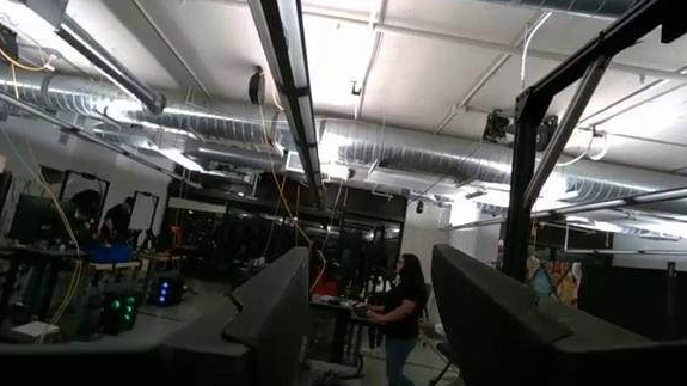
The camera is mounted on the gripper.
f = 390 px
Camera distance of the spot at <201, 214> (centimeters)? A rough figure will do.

611cm

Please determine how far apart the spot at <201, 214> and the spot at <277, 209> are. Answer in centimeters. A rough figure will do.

124cm

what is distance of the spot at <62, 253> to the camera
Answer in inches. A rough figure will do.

149in

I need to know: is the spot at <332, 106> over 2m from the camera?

yes

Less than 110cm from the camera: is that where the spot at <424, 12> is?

no

